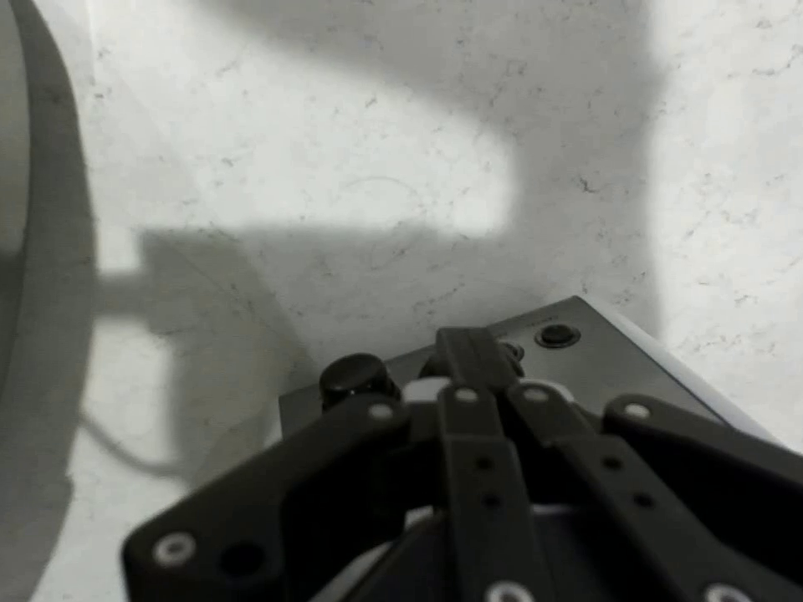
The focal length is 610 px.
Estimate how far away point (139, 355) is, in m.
0.255
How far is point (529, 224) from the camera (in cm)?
26.1
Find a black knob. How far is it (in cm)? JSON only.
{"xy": [355, 378], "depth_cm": 21.3}
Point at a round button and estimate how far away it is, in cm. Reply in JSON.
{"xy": [557, 335], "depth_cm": 22.8}
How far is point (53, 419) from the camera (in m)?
0.261
